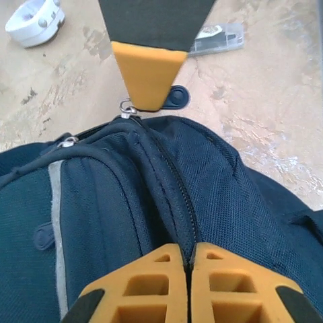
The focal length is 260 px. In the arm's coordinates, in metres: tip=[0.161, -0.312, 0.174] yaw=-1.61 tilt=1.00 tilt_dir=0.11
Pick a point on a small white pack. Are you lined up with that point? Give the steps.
Small white pack: pixel (219, 39)
Going straight down, the gripper lands at: (234, 292)
Gap right in the picture ≈ 0.010 m, ignoring height (the point only appears left of the landing spot because of the viewpoint)
Gap up in the picture ≈ 0.318 m
Picture right, in the arm's axes = (cos(yaw), sin(yaw)) = (cos(-1.61), sin(-1.61)) = (-0.039, -0.999)
Picture up, in the arm's axes = (-sin(yaw), cos(yaw)) = (0.999, -0.039)
Move = gap right * picture right + gap up * picture up = 0.010 * (-0.039, -0.999) + 0.318 * (0.999, -0.039) = (0.317, -0.022) m
New position = tip + move = (0.161, -0.312) + (0.317, -0.022) = (0.478, -0.334) m
Length of the move = sqrt(0.317^2 + (-0.022)^2) = 0.318 m
Lined up (within 0.02 m)? 0.318 >= 0.02, so no
